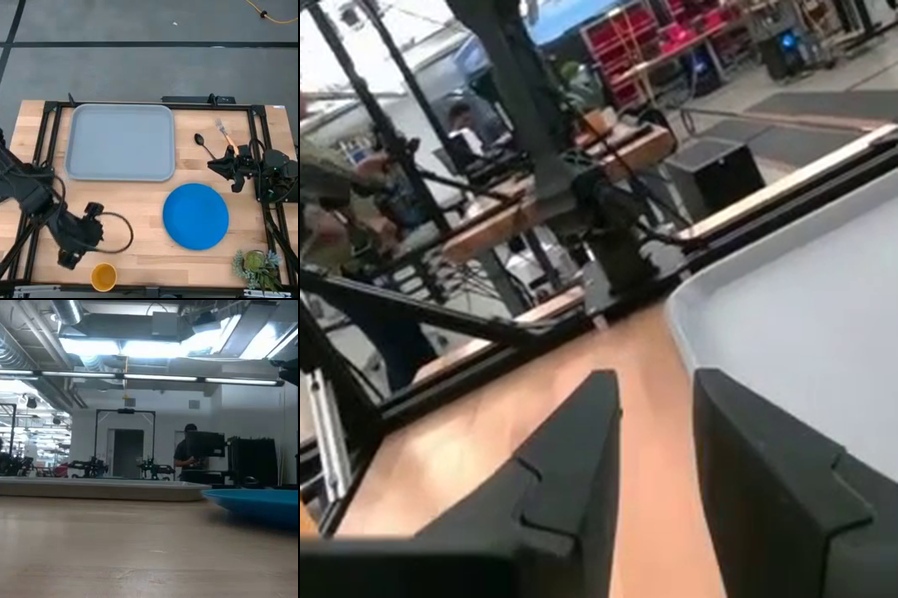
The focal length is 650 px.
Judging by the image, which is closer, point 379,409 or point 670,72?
point 379,409

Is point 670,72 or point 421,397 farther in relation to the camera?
point 670,72

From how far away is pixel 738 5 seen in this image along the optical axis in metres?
5.228

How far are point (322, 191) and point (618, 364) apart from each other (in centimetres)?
29.9

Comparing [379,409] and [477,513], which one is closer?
[477,513]

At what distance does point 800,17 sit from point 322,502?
5528 millimetres

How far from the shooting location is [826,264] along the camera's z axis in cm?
58.6

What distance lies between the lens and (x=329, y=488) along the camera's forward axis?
66.6 cm

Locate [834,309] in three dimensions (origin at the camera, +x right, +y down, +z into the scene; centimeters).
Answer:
(18.4, 0.8, 50.7)

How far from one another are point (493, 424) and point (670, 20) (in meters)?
5.221

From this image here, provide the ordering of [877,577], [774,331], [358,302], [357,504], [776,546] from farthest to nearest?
[358,302]
[357,504]
[774,331]
[776,546]
[877,577]

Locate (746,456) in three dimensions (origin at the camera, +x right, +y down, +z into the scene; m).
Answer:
(0.018, 0.019, 0.080)

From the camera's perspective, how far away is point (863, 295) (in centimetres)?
50.5

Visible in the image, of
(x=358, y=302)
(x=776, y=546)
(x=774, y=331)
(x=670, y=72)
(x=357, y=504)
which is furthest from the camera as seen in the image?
(x=670, y=72)

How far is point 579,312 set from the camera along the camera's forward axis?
74.2cm

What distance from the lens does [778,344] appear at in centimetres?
50.3

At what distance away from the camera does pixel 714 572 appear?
1.088 feet

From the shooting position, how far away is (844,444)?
0.368m

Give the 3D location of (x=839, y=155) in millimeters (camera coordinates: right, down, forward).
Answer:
(311, -186, 836)

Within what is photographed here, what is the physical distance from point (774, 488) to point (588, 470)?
0.068 ft

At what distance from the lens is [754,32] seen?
207.58 inches

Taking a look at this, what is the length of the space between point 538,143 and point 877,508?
26.08 inches

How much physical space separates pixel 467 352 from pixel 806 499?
32.98 inches
